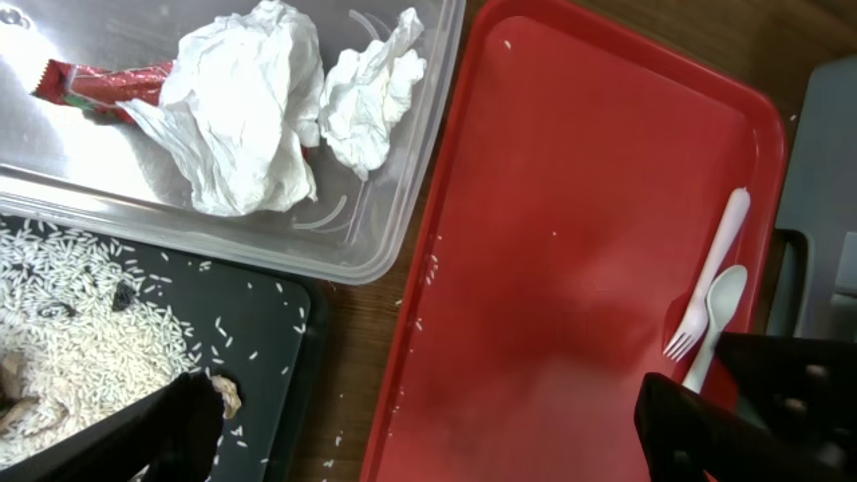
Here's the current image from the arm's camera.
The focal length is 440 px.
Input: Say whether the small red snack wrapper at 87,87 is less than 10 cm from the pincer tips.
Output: No.
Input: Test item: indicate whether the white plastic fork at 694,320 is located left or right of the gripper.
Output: right
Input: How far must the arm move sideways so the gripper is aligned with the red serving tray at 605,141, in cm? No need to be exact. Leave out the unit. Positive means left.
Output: -14
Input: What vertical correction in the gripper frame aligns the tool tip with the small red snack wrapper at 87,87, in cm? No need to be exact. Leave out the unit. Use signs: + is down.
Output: -5
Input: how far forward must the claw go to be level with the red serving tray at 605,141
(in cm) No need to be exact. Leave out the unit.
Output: 27
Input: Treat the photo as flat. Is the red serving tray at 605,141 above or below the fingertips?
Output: Above.
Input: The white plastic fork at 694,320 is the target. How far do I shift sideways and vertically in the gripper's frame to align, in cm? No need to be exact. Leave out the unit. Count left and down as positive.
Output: (-22, 14)
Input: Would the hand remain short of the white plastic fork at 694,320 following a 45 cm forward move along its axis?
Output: No.
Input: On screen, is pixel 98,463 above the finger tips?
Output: No.
